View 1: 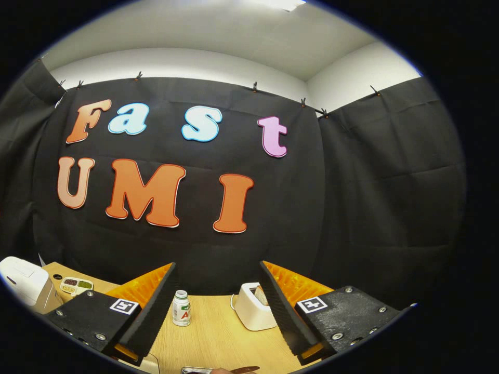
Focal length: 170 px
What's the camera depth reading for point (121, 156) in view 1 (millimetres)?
615 mm
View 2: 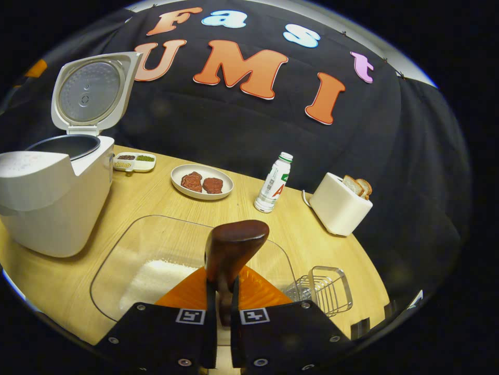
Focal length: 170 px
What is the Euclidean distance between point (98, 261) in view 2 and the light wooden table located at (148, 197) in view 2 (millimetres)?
244 mm
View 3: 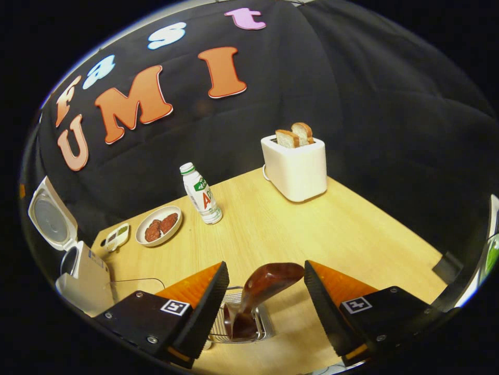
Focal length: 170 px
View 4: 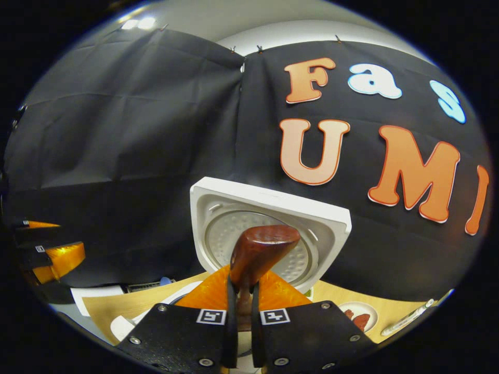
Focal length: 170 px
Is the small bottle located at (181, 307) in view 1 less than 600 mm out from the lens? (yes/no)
yes
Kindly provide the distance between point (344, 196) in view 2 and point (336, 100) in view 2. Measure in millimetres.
561 mm
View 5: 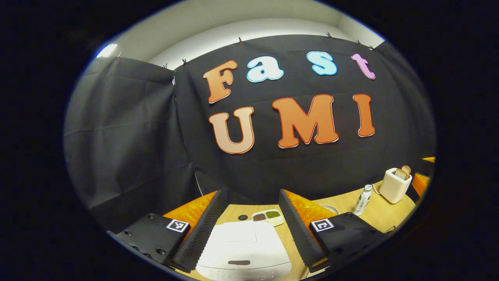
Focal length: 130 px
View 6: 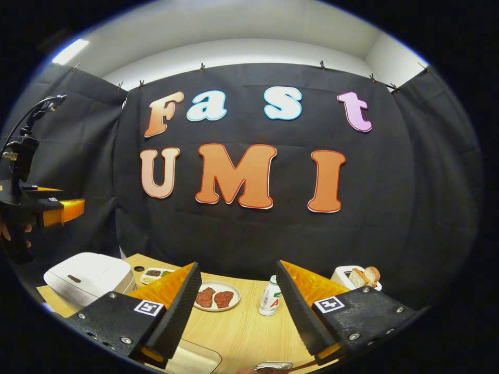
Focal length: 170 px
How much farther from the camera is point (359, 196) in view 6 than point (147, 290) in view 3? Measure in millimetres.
391 mm
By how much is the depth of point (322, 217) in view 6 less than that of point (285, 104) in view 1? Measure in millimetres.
343 mm
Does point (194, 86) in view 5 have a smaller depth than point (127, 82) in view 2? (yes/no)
no
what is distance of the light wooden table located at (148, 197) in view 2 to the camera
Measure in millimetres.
381 mm
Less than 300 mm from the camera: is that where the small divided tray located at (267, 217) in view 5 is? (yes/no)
no
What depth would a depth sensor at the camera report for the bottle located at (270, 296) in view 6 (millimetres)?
384 mm
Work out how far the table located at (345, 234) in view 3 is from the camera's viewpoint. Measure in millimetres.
291 mm
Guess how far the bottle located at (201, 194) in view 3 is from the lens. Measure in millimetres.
416 mm
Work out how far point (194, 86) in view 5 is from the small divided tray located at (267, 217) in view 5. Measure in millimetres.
1209 mm
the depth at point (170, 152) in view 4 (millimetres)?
751 mm
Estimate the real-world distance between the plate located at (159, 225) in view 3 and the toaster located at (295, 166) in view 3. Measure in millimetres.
496 mm
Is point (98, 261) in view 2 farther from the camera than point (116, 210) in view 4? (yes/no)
no
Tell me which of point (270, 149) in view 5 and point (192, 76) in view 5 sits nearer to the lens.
point (270, 149) in view 5
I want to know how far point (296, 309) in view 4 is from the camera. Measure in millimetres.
62 mm
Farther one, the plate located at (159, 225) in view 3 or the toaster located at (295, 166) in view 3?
the plate
